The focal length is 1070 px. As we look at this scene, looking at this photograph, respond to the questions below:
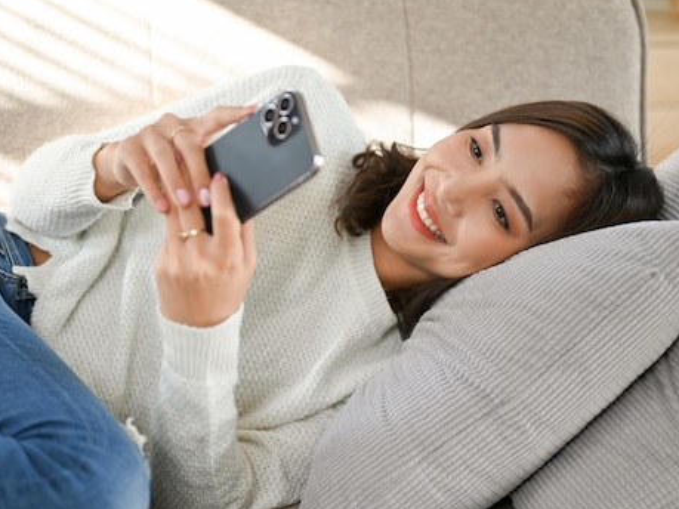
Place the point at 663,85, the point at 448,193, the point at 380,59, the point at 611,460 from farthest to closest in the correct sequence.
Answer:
the point at 663,85
the point at 380,59
the point at 448,193
the point at 611,460

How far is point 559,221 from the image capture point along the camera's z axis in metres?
1.42

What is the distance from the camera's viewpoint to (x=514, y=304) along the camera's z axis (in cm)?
125

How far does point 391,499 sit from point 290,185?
379mm

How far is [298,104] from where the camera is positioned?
1024 millimetres

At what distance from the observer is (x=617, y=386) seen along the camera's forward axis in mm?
1196

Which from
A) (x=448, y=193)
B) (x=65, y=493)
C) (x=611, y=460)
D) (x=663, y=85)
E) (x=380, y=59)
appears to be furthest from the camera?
(x=663, y=85)

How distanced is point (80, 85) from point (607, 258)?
3.23 ft

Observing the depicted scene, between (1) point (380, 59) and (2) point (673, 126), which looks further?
(2) point (673, 126)

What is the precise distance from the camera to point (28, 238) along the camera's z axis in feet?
4.97

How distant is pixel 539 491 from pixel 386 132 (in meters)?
0.83

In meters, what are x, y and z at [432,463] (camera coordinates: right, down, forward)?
(0.10, 0.23, 1.18)

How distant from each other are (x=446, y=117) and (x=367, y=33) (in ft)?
0.66

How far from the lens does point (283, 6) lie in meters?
1.87

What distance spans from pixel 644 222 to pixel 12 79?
1066 millimetres

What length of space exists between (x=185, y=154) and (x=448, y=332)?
0.39 metres

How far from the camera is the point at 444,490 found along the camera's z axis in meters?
1.18

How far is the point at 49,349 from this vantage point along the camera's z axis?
3.89 ft

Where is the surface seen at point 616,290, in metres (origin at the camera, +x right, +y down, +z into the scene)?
(0.31, 0.04, 1.20)

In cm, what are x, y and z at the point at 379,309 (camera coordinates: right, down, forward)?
(6, 8, 148)

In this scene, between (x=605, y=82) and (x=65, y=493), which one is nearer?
(x=65, y=493)

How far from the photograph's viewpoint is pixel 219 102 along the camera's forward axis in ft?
4.98
